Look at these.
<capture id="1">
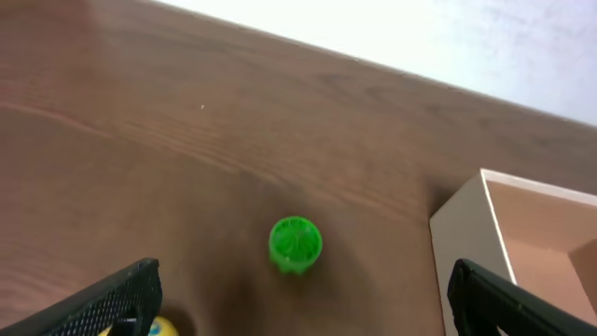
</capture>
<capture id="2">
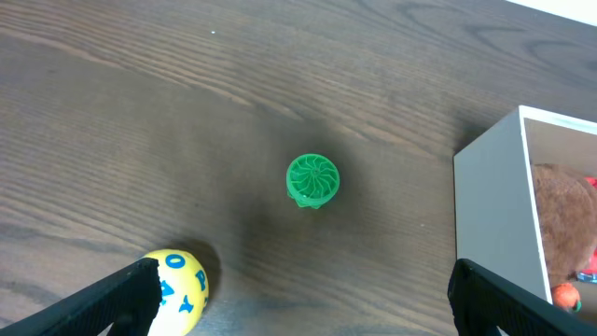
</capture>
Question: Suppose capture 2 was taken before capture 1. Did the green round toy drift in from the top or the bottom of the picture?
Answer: the top

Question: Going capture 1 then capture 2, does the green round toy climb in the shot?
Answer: yes

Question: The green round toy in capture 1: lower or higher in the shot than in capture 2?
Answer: lower

